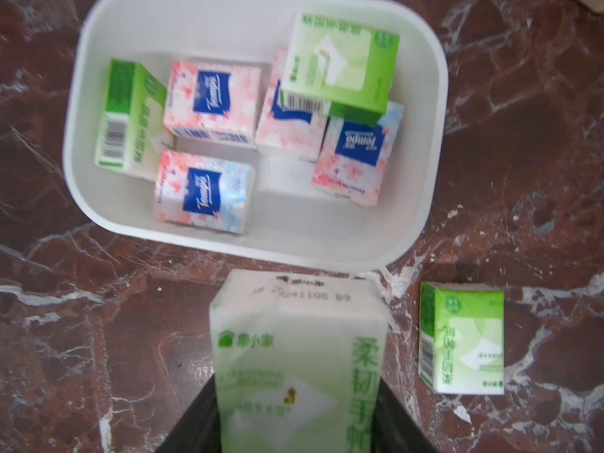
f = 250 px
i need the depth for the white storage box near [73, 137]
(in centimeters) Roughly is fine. Estimated at 17 centimeters.
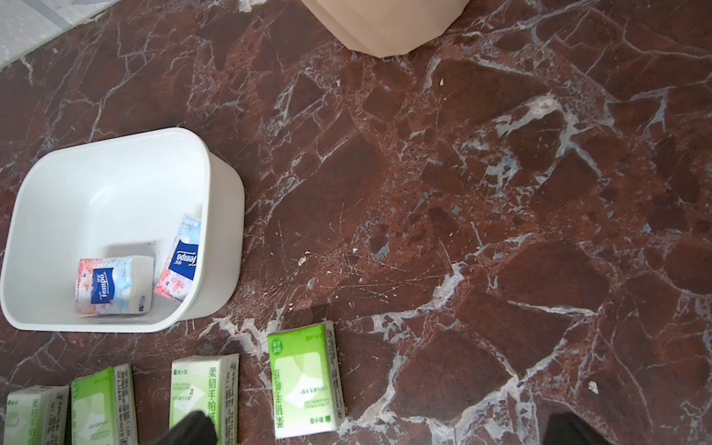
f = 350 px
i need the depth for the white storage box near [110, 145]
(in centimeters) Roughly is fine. Estimated at 35 centimeters.
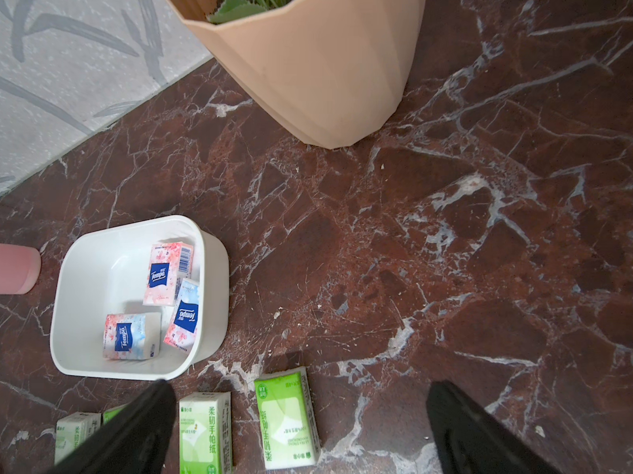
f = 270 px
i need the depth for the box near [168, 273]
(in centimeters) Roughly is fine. Estimated at 33 centimeters.
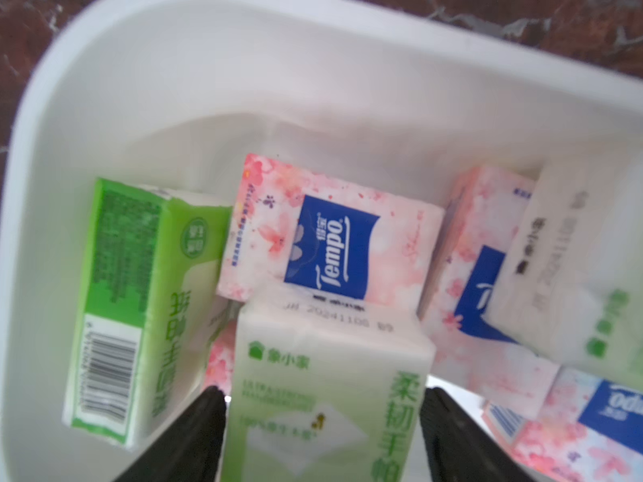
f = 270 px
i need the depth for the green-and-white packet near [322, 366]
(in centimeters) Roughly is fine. Estimated at 7 centimeters.
